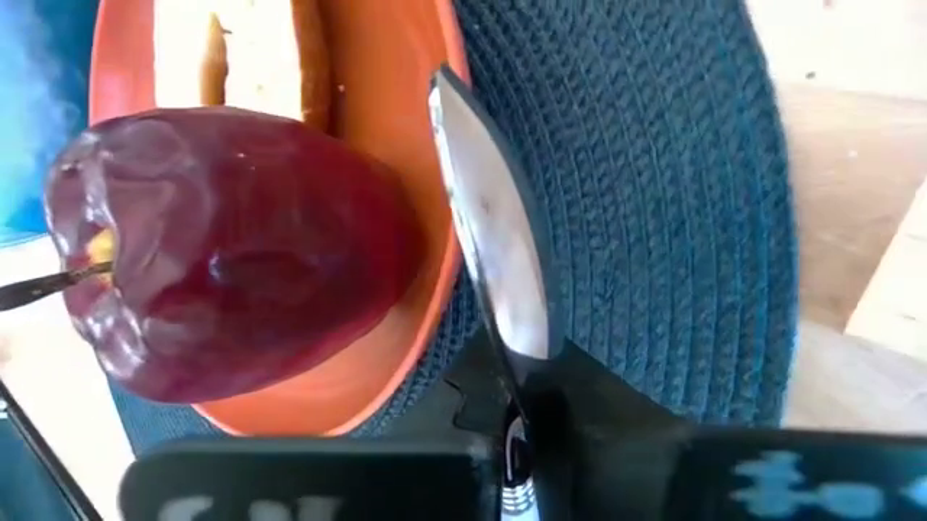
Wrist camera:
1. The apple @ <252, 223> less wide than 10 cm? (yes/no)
yes
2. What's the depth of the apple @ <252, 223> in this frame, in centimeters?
9.4 cm
